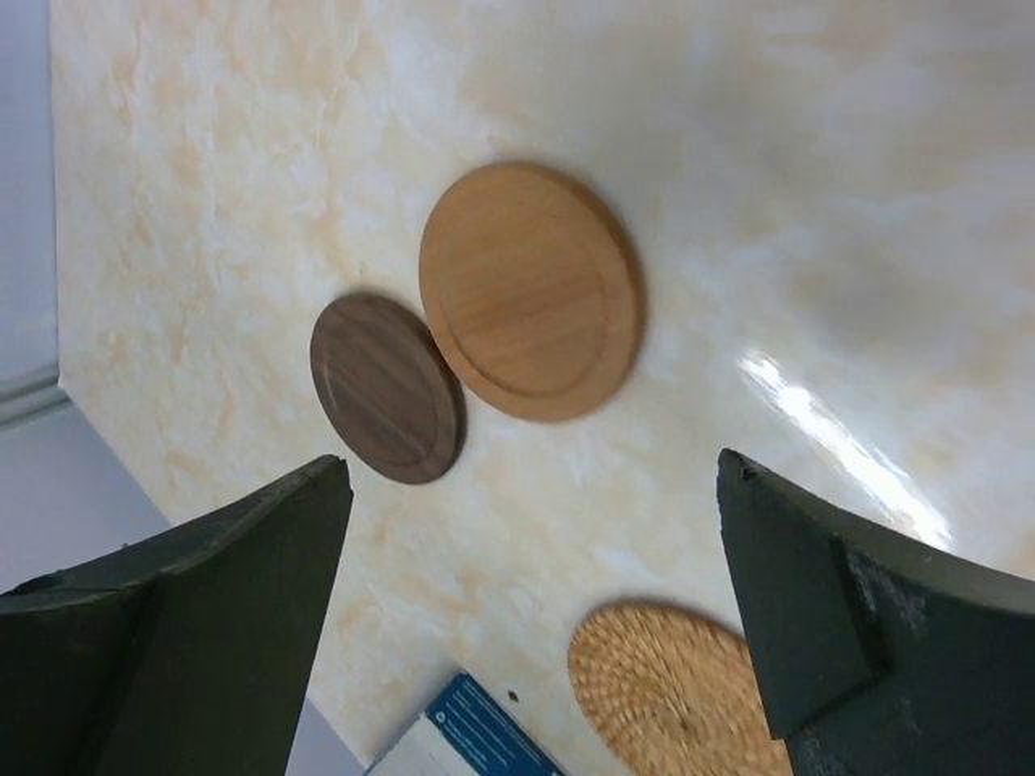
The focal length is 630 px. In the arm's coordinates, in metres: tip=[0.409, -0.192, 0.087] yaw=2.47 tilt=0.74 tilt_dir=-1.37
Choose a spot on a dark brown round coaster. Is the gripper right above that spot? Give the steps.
Dark brown round coaster: at (390, 395)
Going straight down, the gripper lands at: (659, 374)
Gap right in the image: about -0.121 m
Gap up in the image: about -0.036 m
Image right, in the arm's axes = (cos(yaw), sin(yaw)) = (cos(2.47), sin(2.47)) = (-0.783, 0.622)
Image up, in the arm's axes = (-sin(yaw), cos(yaw)) = (-0.622, -0.783)
Move = gap right * image right + gap up * image up = -0.121 * (-0.783, 0.622) + (-0.036) * (-0.622, -0.783) = (0.117, -0.047) m
Target = tip + move = (0.409, -0.192) + (0.117, -0.047) = (0.526, -0.239) m
Distance to move = sqrt(0.117^2 + (-0.047)^2) = 0.126 m
Lined up (within 0.02 m)? 0.126 >= 0.02, so no
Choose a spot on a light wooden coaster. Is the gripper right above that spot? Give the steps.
Light wooden coaster: at (529, 278)
Going straight down, the gripper lands at: (659, 374)
Gap right in the image: about -0.046 m
Gap up in the image: about 0.026 m
Image right, in the arm's axes = (cos(yaw), sin(yaw)) = (cos(2.47), sin(2.47)) = (-0.783, 0.622)
Image up, in the arm's axes = (-sin(yaw), cos(yaw)) = (-0.622, -0.783)
Move = gap right * image right + gap up * image up = -0.046 * (-0.783, 0.622) + 0.026 * (-0.622, -0.783) = (0.020, -0.049) m
Target = tip + move = (0.409, -0.192) + (0.020, -0.049) = (0.429, -0.241) m
Distance to move = sqrt(0.020^2 + (-0.049)^2) = 0.053 m
Lined up (within 0.02 m)? 0.053 >= 0.02, so no
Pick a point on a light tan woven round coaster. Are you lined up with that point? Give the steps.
Light tan woven round coaster: at (663, 679)
Going straight down, the gripper lands at: (659, 374)
Gap right in the image: about 0.012 m
Gap up in the image: about -0.129 m
Image right, in the arm's axes = (cos(yaw), sin(yaw)) = (cos(2.47), sin(2.47)) = (-0.783, 0.622)
Image up, in the arm's axes = (-sin(yaw), cos(yaw)) = (-0.622, -0.783)
Move = gap right * image right + gap up * image up = 0.012 * (-0.783, 0.622) + (-0.129) * (-0.622, -0.783) = (0.071, 0.108) m
Target = tip + move = (0.409, -0.192) + (0.071, 0.108) = (0.480, -0.084) m
Distance to move = sqrt(0.071^2 + 0.108^2) = 0.129 m
Lined up (within 0.02 m)? 0.129 >= 0.02, so no
